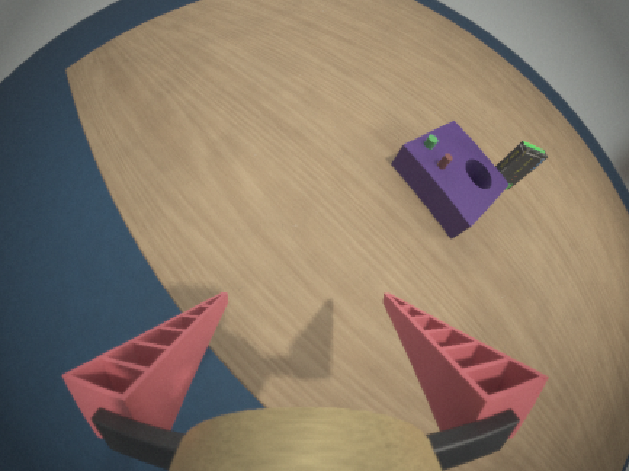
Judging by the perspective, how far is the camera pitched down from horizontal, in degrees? about 68 deg
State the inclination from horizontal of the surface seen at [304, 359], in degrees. about 0 deg
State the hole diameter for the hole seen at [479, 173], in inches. about 1.6 inches
